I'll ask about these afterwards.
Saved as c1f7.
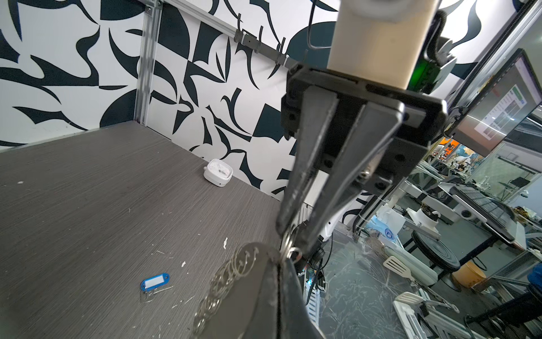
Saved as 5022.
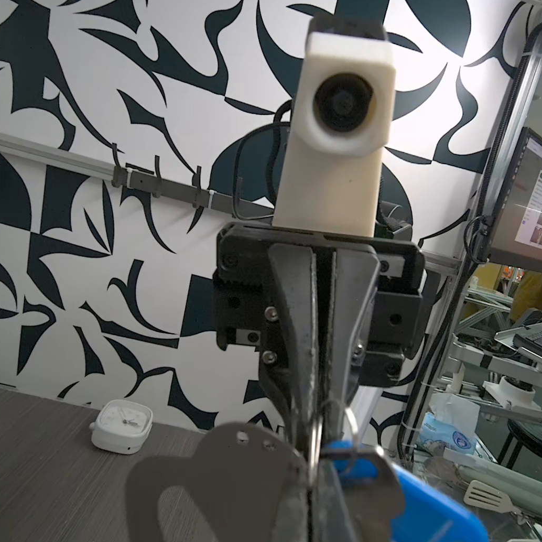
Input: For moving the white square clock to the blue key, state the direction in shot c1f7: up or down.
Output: Down
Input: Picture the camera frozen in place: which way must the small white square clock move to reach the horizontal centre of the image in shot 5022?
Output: Right
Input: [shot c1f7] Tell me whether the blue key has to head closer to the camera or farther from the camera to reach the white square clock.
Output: Farther
